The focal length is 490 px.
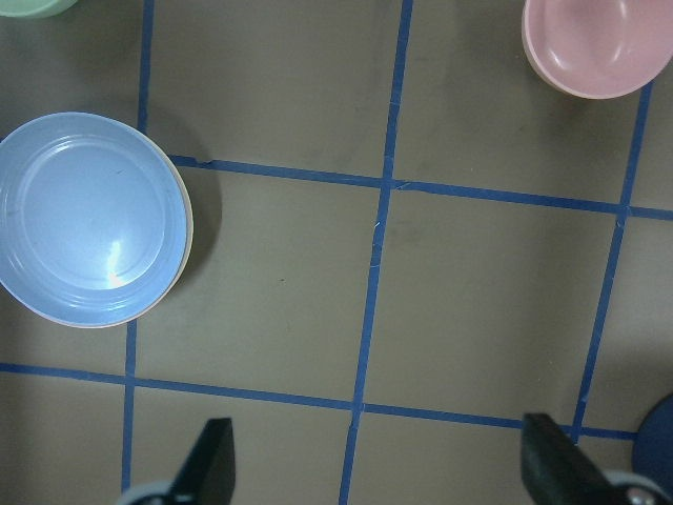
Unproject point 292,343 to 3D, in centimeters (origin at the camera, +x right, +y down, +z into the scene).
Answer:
(-5.3, 10.0, 51.6)

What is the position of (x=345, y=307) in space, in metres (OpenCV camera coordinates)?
(0.003, 0.061, 0.508)

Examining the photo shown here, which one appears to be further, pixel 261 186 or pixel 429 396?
pixel 429 396

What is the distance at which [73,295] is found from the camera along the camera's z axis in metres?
0.50

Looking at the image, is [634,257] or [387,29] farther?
[634,257]

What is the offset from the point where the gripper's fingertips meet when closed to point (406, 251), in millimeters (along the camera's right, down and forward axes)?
(54, -57, 337)

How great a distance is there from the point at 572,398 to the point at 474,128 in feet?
1.00

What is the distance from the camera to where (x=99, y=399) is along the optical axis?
1.739ft

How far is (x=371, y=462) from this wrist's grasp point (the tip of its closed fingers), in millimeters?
417

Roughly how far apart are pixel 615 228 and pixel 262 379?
398 mm

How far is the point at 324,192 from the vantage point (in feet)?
1.60

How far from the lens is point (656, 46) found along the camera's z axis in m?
0.42

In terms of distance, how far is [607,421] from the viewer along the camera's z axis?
524mm

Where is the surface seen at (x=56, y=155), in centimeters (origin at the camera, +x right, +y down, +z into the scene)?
(-28.1, -9.2, 47.5)

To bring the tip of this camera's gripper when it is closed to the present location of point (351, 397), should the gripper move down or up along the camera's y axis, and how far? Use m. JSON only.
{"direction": "down", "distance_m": 0.100}

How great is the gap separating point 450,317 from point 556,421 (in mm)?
167

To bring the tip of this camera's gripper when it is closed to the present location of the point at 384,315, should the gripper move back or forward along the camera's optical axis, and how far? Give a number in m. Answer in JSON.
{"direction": "forward", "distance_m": 0.348}

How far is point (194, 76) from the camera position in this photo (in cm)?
47.3

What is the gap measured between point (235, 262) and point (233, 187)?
0.08 m

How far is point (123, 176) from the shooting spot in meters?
0.48

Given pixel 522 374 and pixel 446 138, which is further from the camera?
pixel 522 374

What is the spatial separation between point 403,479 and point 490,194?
0.33 m

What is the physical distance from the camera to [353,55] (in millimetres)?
468

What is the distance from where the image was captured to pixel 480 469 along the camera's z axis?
21.08 inches

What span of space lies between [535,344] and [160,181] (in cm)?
41.5
